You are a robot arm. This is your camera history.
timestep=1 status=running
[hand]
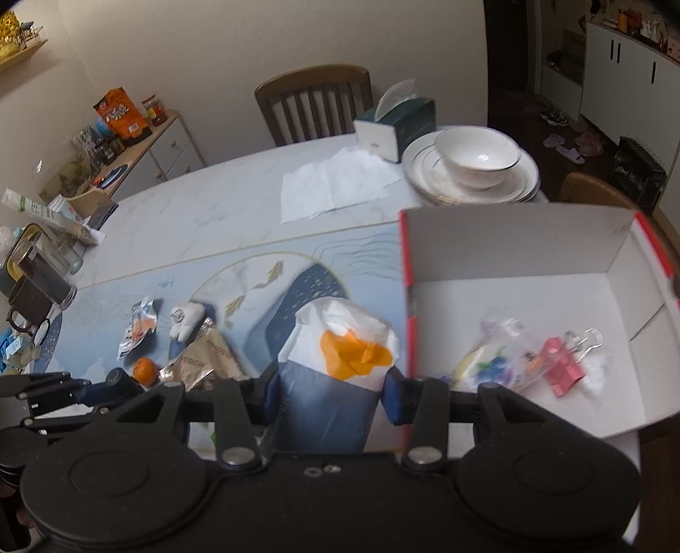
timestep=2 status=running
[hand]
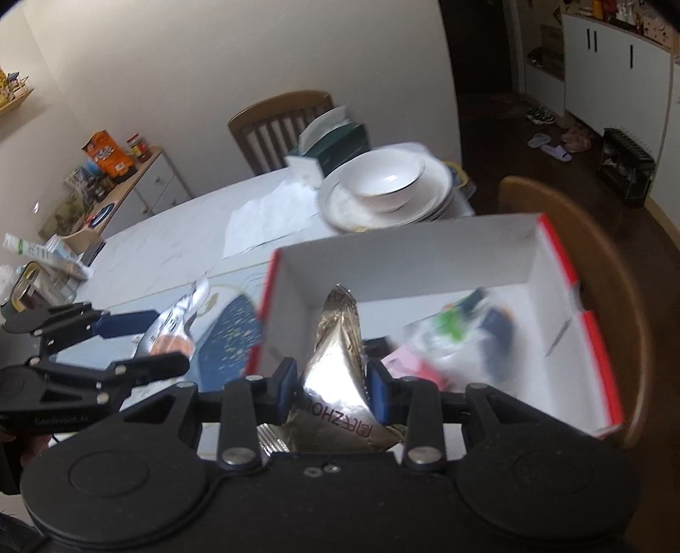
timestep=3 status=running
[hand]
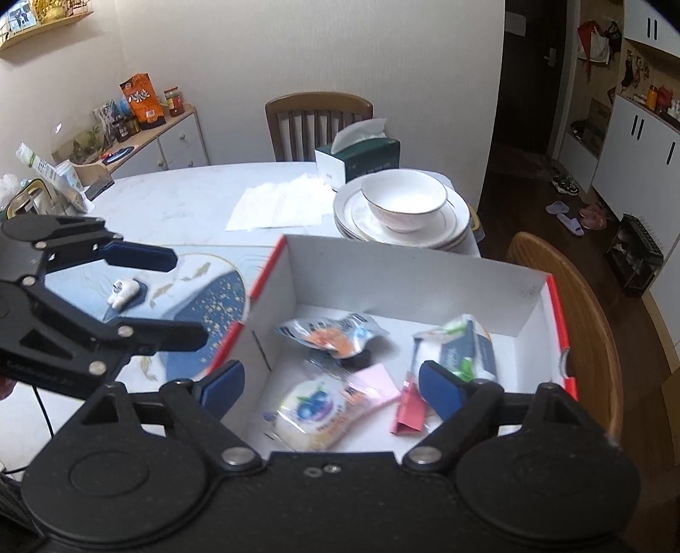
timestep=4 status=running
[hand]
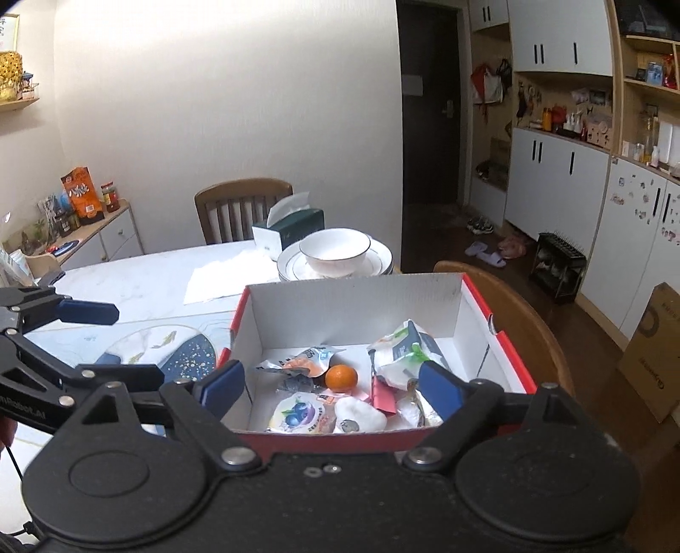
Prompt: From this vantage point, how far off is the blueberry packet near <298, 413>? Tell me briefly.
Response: 11.5 inches or so.

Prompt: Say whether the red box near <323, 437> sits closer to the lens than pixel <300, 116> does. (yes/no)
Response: yes

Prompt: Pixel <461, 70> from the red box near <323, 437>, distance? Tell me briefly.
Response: About 126.5 inches, straight-line.

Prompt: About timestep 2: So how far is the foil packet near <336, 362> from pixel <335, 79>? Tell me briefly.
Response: Just about 47.7 inches.

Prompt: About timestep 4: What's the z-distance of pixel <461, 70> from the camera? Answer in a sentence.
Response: Pixel <461, 70> sits about 88.5 inches away.

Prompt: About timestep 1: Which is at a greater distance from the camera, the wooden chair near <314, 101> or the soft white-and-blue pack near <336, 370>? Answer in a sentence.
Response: That would be the wooden chair.

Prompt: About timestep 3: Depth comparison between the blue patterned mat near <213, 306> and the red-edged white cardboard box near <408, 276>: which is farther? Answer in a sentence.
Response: The farther one is the blue patterned mat.

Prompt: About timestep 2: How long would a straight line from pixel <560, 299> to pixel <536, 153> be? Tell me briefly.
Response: Approximately 77.9 inches.

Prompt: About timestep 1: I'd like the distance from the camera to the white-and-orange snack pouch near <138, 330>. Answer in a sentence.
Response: That's 15.2 inches.

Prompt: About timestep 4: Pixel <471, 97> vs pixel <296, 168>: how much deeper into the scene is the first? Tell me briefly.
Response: Around 41.1 inches, I think.

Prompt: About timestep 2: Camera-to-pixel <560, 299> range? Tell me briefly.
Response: About 8.8 inches from the camera.

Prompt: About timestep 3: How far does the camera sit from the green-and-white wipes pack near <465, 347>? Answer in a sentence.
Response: Its depth is about 9.8 inches.

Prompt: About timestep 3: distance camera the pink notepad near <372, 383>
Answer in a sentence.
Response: It's about 12.0 inches away.

